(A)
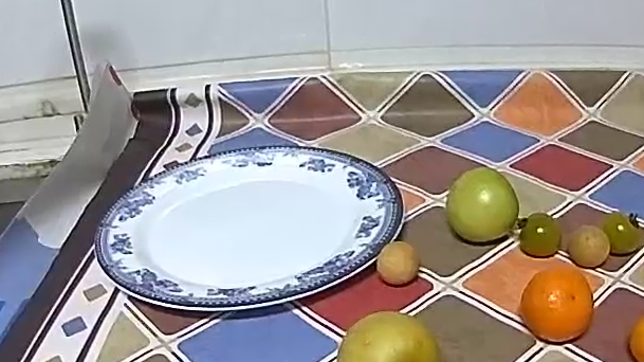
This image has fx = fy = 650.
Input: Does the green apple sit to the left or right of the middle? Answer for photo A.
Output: Right.
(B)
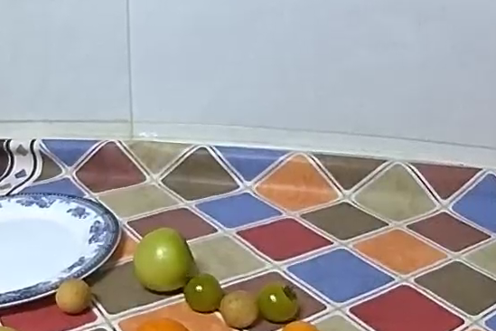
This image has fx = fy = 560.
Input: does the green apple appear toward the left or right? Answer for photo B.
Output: Left.
